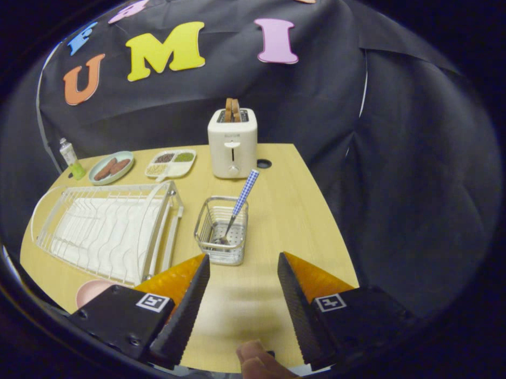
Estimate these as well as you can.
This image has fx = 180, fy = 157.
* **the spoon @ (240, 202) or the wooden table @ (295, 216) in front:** spoon
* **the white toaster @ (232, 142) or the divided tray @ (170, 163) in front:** white toaster
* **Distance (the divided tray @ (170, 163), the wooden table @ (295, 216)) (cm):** 43
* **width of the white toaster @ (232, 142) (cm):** 12
